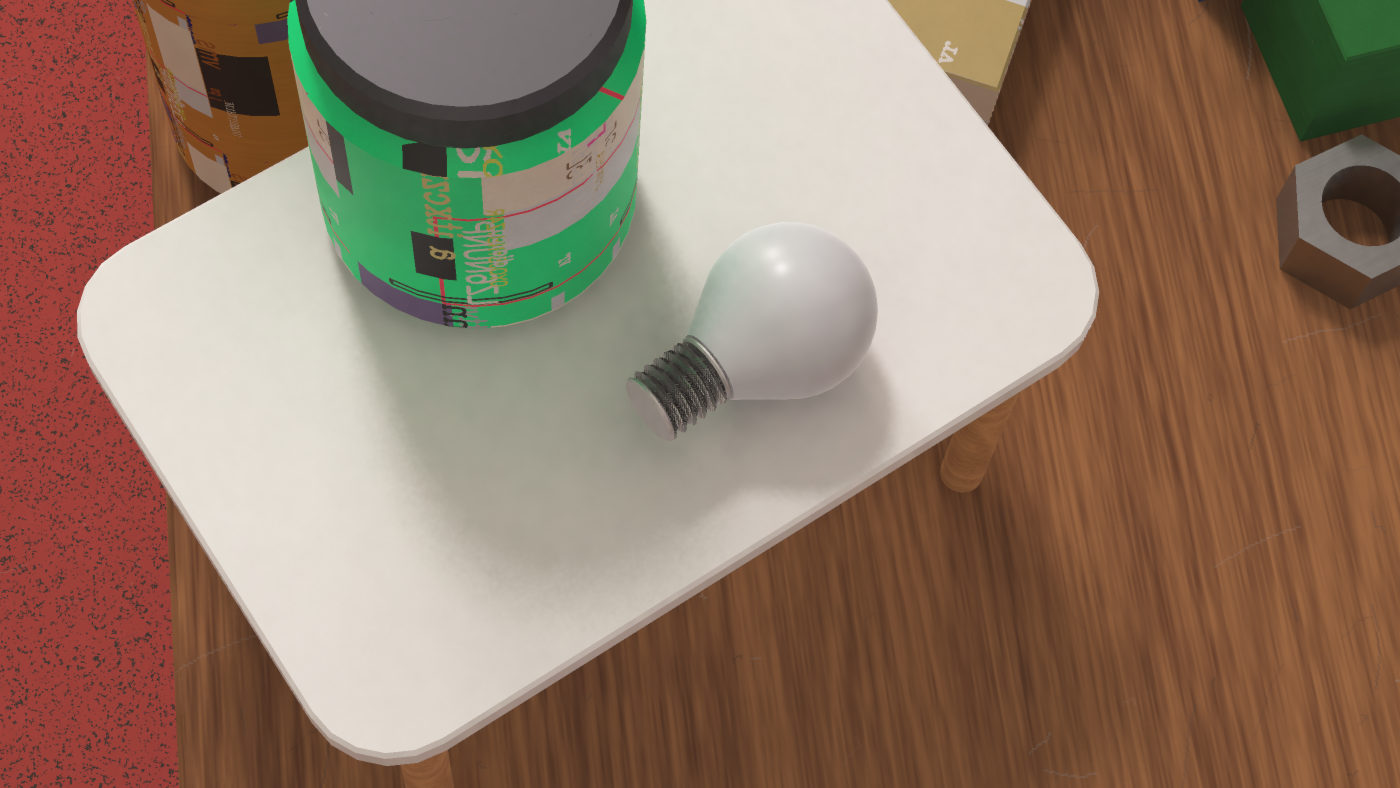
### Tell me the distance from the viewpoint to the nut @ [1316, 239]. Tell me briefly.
26.8 inches from the camera.

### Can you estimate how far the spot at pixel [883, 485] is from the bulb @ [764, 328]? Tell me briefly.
Straight line: 5.8 inches.

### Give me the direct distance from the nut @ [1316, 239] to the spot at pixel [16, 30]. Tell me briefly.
Around 39.8 inches, point to point.

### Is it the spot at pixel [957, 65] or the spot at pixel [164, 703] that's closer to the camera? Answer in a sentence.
The spot at pixel [957, 65] is closer to the camera.

